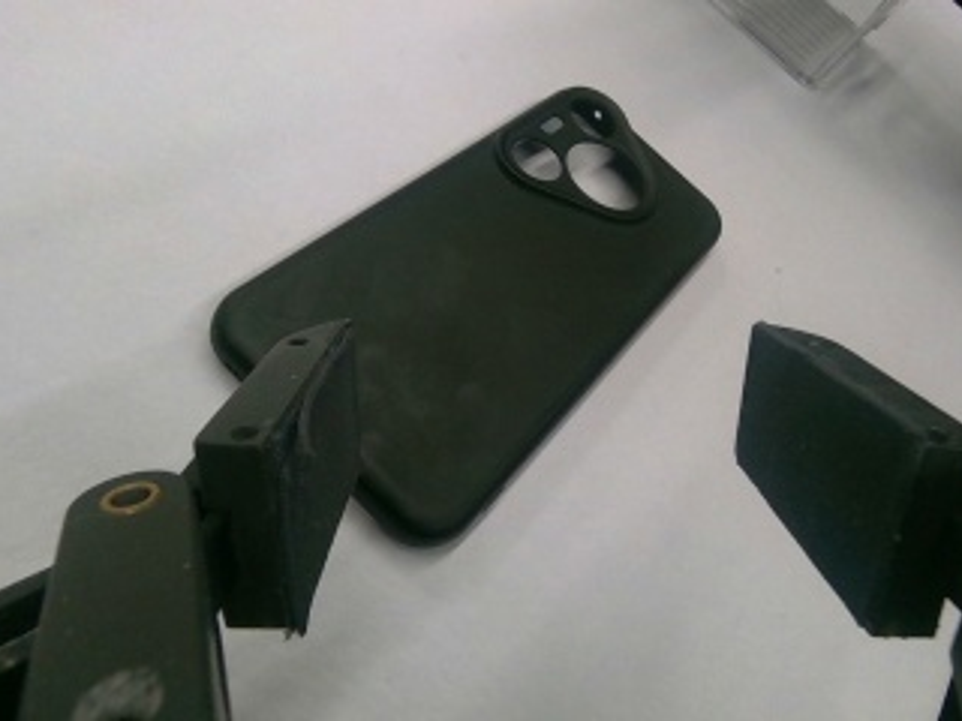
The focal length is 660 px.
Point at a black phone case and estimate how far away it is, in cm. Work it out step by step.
Location: (500, 280)
Edge pixels: (386, 203), (580, 396)
Apparent size = sqrt((580 - 386)**2 + (396 - 203)**2) = 274 px
True size ~ 7.5 cm
Distance = focal length * true size / apparent size = 660 * 7.5 / 274 = 18.1 cm
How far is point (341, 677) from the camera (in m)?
0.133
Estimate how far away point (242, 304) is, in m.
0.152
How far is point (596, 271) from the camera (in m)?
0.196
